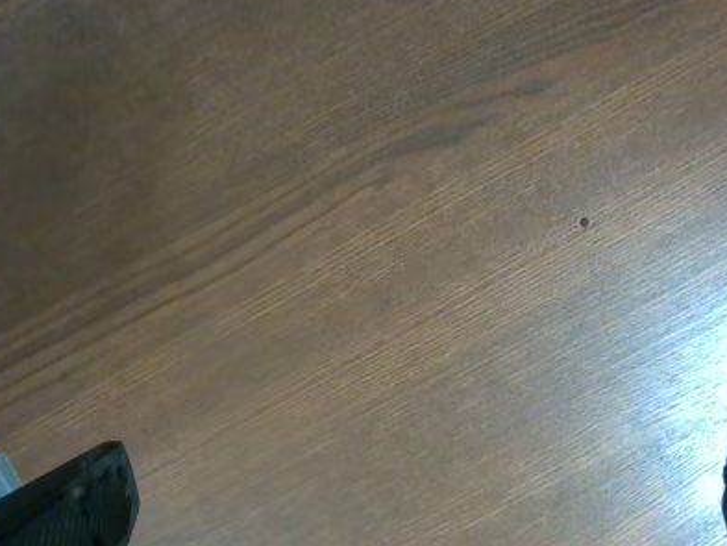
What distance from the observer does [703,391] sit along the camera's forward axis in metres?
0.30

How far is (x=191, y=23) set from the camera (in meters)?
0.32

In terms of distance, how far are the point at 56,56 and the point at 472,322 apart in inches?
10.29

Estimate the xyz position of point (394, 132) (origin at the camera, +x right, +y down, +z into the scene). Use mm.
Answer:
(17, -74, 313)

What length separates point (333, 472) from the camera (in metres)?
0.32

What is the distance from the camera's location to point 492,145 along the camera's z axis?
0.31 m

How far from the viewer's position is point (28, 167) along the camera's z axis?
1.088 ft

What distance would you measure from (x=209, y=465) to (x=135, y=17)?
0.24 meters

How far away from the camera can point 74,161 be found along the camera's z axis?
0.33 metres

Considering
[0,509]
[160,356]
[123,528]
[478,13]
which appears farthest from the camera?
[160,356]

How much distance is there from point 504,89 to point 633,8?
81 mm

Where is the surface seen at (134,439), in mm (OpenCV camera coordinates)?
(-120, 88, 331)

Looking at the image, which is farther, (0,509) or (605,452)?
(605,452)

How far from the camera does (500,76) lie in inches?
12.07

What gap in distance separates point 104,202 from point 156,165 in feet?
0.11

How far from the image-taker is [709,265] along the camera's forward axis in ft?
0.98

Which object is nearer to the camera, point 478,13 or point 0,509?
point 0,509

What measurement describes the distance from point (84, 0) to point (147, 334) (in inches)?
7.07

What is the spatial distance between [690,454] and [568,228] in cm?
13.6

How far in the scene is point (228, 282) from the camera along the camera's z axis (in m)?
0.32

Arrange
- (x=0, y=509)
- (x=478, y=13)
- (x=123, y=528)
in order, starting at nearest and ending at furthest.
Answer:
(x=0, y=509)
(x=123, y=528)
(x=478, y=13)

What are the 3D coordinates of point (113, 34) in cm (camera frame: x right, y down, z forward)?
(-13.1, -12.6, 32.5)

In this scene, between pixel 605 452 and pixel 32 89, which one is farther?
pixel 32 89
